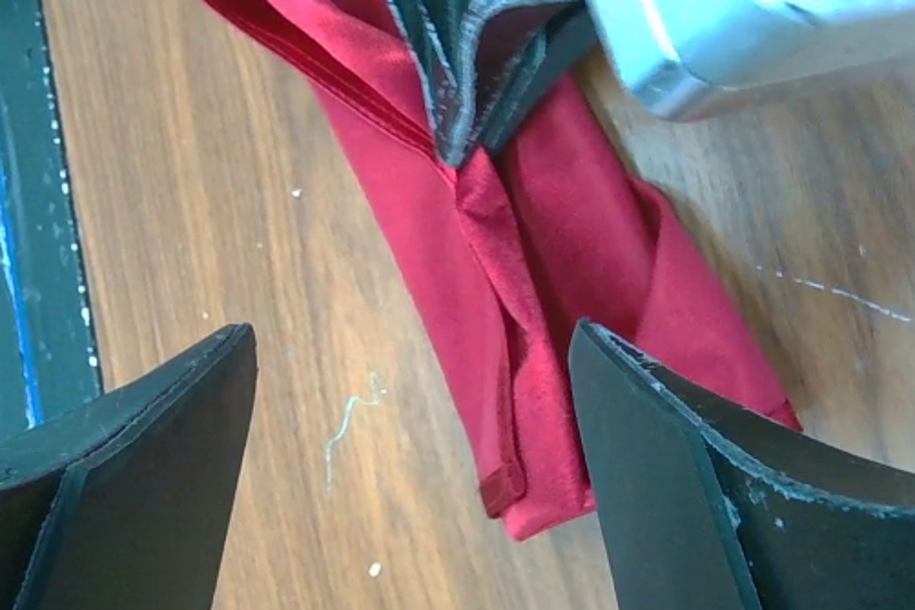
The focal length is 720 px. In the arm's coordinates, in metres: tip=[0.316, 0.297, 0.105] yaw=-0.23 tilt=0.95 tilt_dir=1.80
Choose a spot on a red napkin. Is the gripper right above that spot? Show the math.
Red napkin: pixel (472, 232)
Where the gripper would land: (519, 309)
Offset right in the image ≈ -0.015 m
Offset up in the image ≈ 0.021 m
Image right, in the arm's axes = (cos(yaw), sin(yaw)) = (cos(-0.23), sin(-0.23)) = (0.974, -0.228)
Image up, in the arm's axes = (-sin(yaw), cos(yaw)) = (0.228, 0.974)
Move = offset right × image right + offset up × image up = -0.015 × (0.974, -0.228) + 0.021 × (0.228, 0.974) = (-0.010, 0.024) m
New position = tip + move = (0.316, 0.297) + (-0.010, 0.024) = (0.306, 0.321) m
Distance to move = √((-0.010)² + 0.024²) = 0.026 m
Lined up (within 0.02 m)? 0.026 ≥ 0.02, so no
